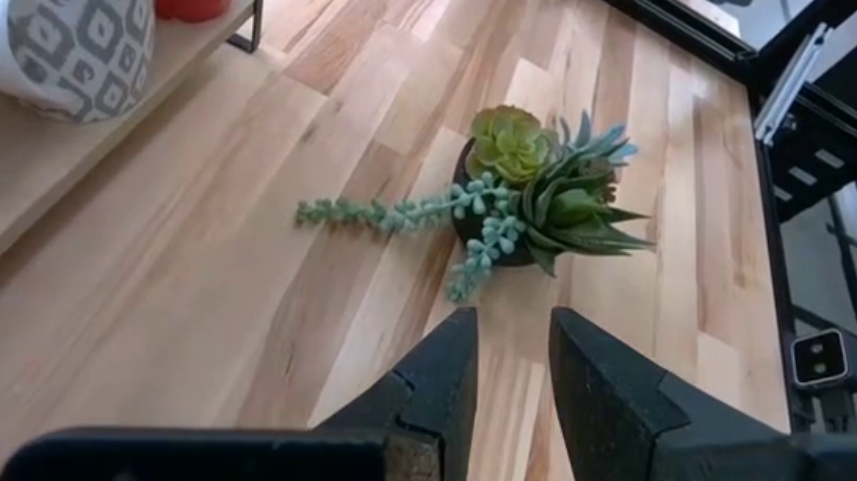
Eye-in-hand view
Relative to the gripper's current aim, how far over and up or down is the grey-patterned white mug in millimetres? Correction is 170 millimetres left and 74 millimetres up.
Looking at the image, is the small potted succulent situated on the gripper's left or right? I'd say right.
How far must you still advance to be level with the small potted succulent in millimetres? 196 millimetres more.
